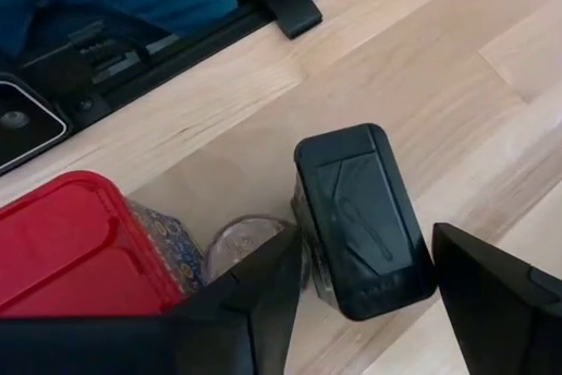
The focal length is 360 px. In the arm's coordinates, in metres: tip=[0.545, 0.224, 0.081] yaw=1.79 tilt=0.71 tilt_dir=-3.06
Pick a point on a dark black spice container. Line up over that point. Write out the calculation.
Dark black spice container: pixel (374, 270)
Going straight down, the gripper lands at: (364, 238)
Gap right in the image ≈ 0.002 m
Gap up in the image ≈ -0.011 m
Image right, in the arm's axes = (cos(yaw), sin(yaw)) = (cos(1.79), sin(1.79)) = (-0.217, 0.976)
Image up, in the arm's axes = (-sin(yaw), cos(yaw)) = (-0.976, -0.217)
Move = gap right × image right + gap up × image up = 0.002 × (-0.217, 0.976) + (-0.011) × (-0.976, -0.217) = (0.010, 0.004) m
Target = tip + move = (0.545, 0.224) + (0.010, 0.004) = (0.555, 0.228) m
Distance to move = √(0.010² + 0.004²) = 0.011 m
Lined up to begin with (within 0.02 m)? 0.011 < 0.02, so yes
